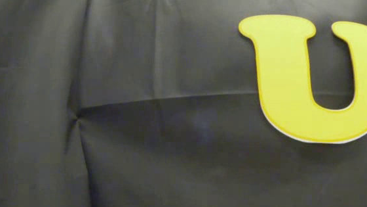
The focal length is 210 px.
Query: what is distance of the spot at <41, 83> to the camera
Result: 54.3 cm.
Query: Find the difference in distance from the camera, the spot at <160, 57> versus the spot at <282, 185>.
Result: 15.6 cm.
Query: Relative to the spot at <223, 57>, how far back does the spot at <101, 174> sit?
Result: 10.3 cm.
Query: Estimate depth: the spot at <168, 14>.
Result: 58.8 cm.
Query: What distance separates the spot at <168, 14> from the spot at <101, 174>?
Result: 61.4 cm.
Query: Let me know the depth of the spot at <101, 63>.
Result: 65.4 cm.
